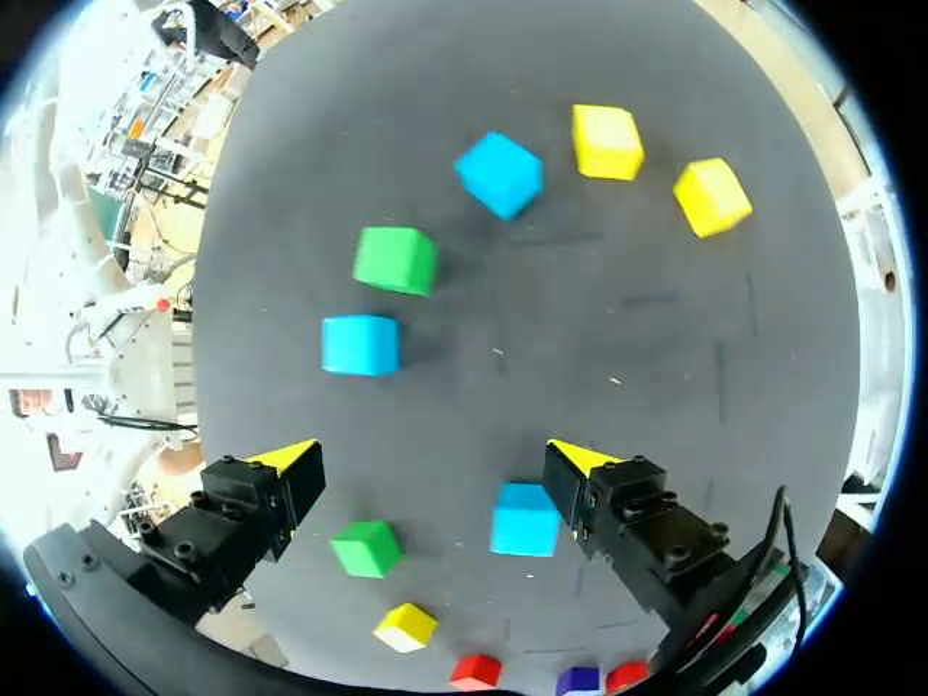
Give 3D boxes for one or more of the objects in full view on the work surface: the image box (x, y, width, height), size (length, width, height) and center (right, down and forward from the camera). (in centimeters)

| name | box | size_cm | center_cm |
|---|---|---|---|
| yellow cube | [573, 104, 71, 76] | [3.8, 3.8, 2.9] | [8.0, -10.9, 12.8] |
| blue cube | [454, 132, 90, 88] | [3.7, 3.6, 2.9] | [2.2, -8.7, 14.4] |
| green cube | [352, 228, 86, 68] | [3.6, 3.1, 3.1] | [-3.4, -4.4, 15.8] |
| blue cube | [322, 315, 78, 62] | [3.4, 3.0, 3.1] | [-5.4, -0.1, 16.3] |

